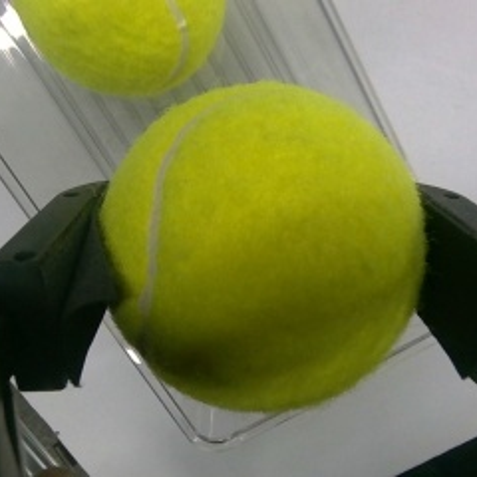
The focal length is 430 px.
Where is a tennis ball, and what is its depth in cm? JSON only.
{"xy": [126, 46], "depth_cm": 12.4}
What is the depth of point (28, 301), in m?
0.073
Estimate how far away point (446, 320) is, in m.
0.091
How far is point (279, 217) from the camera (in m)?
0.072
